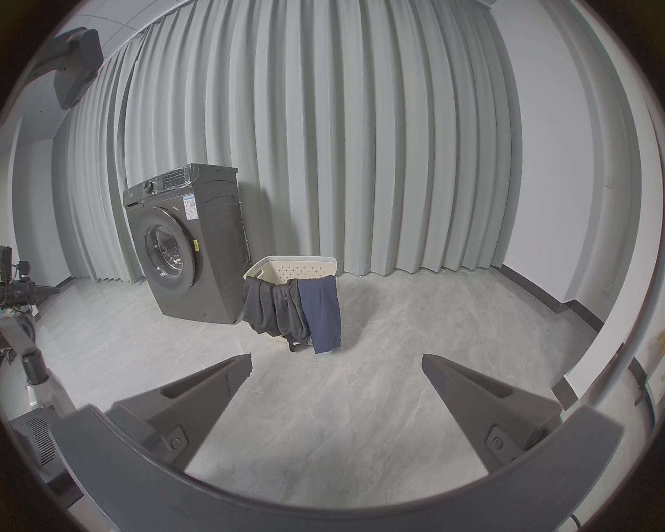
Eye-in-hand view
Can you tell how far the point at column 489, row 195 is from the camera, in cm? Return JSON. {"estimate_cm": 112.0}
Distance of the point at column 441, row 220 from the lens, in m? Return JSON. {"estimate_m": 1.224}
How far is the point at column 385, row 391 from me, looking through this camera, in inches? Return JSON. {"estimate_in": 22.5}
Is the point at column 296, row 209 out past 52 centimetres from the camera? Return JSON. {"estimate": true}
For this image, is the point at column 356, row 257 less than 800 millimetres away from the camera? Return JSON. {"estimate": false}
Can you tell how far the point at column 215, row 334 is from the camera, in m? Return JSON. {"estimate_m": 0.838}
